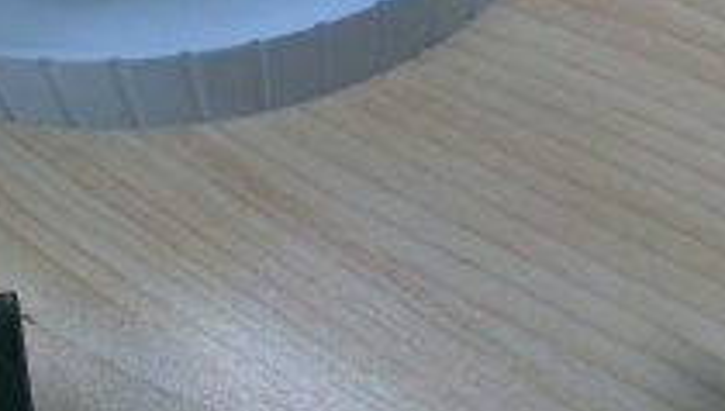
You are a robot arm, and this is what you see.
Of the two, the spot at (588,284) and the spot at (723,67), which is closest to the camera?
Options: the spot at (588,284) | the spot at (723,67)
the spot at (588,284)
What's the camera's distance to the spot at (139,50)?
Options: 11 centimeters | 5 centimeters | 3 centimeters
11 centimeters
Estimate the distance between the camera and the spot at (288,191).
Options: 3 centimeters | 1 centimeter | 6 centimeters | 11 centimeters
11 centimeters
Could you estimate how far the spot at (605,160) is from the camera?
Options: 8 centimeters | 12 centimeters
12 centimeters
If you measured straight from the spot at (460,94) to the spot at (588,284) with a ruler, what would you get?
Options: 2 centimeters | 1 centimeter | 4 centimeters
4 centimeters
what depth is the spot at (640,36) at
Options: 20 centimeters | 13 centimeters
13 centimeters
